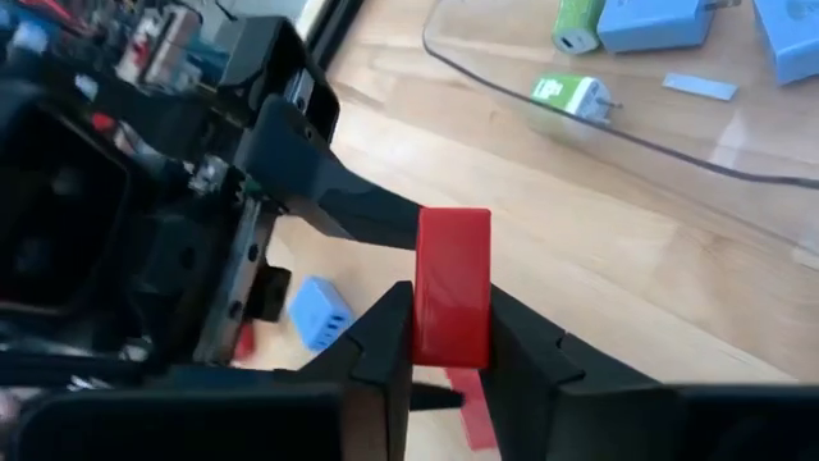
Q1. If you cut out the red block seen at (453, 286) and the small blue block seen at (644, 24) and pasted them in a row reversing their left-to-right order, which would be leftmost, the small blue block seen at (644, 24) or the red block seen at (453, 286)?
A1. the small blue block

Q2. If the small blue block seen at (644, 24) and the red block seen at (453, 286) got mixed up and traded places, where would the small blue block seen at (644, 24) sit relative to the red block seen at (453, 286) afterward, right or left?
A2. left

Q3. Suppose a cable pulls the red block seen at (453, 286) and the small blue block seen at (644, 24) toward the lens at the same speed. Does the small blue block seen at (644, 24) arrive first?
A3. no

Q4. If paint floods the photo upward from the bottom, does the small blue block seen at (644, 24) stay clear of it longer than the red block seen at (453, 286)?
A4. yes

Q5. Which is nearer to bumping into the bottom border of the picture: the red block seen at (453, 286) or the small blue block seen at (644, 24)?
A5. the red block

